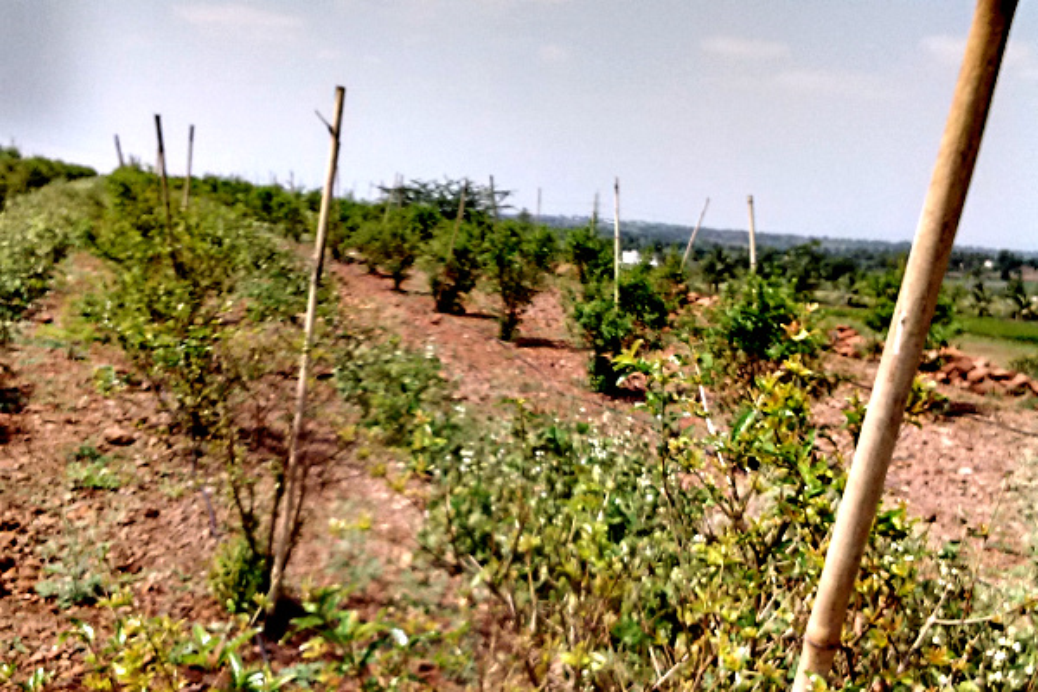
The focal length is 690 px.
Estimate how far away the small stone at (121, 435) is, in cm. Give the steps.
Endpoints: (103, 430), (134, 442)
Actual size ~ 28.4 cm
Apparent size = sqrt((134 - 103)**2 + (442 - 430)**2) = 33 px
Distance from the camera = focal length * actual size / apparent size = 690 * 28.4 / 33 = 593.8 cm
